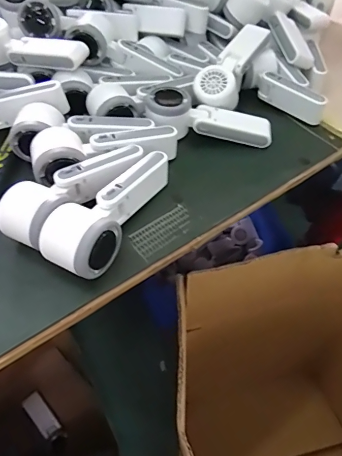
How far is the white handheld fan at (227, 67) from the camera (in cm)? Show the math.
Edges: (250, 24), (209, 106)
Actual size ≈ 13.1 cm
Size in the image = √((250 − 209)² + (106 − 24)²) = 92 px
Focal length ≈ 390 px
Depth = focal length × actual size ÷ size in the image = 390 × 13.1 ÷ 92 = 55.5 cm
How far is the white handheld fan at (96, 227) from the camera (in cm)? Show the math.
Edges: (159, 151), (74, 274)
Actual size ≈ 15.2 cm
Size in the image = √((159 − 74)² + (274 − 151)²) = 150 px
Depth = focal length × actual size ÷ size in the image = 390 × 15.2 ÷ 150 = 39.5 cm
